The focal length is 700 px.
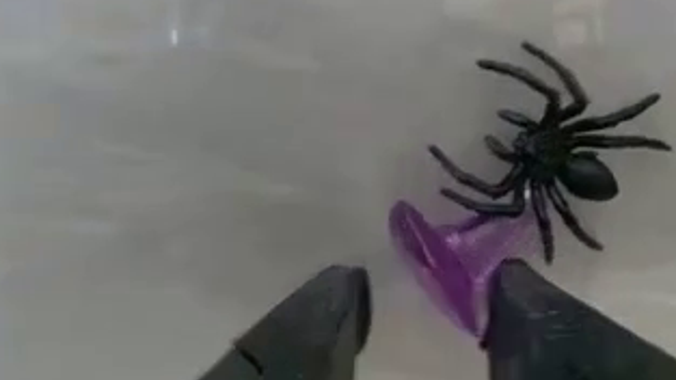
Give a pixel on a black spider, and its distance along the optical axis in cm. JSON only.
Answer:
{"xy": [549, 154], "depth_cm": 9.5}

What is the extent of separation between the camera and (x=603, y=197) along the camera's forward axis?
0.097 meters

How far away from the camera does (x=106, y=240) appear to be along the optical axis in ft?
0.316

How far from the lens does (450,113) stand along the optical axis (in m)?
0.094

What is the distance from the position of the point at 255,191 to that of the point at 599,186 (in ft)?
0.156

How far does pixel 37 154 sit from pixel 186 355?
1.35 inches

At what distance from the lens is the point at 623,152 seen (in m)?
0.096

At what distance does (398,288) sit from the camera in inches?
3.96

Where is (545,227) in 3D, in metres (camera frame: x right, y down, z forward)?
(0.029, 0.005, 0.098)

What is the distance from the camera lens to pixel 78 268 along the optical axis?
9.7 cm

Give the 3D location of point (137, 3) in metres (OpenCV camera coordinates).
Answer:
(-0.025, -0.023, 0.088)

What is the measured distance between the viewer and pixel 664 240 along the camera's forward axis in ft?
0.329

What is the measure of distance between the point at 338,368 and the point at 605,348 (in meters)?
0.029

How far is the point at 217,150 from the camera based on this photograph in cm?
9.4
